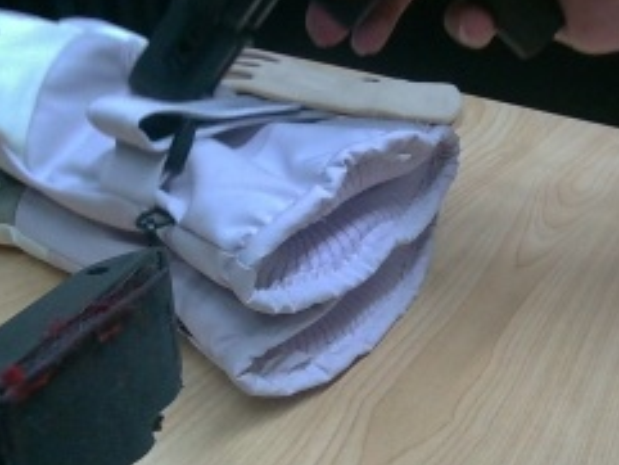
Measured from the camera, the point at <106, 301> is 7.3 centimeters away.
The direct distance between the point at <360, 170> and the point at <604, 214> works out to 18.1 centimeters.
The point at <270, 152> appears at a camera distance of 17.9 centimeters.
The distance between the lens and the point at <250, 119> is 18.5 centimeters.
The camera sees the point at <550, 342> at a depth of 19.2 centimeters.
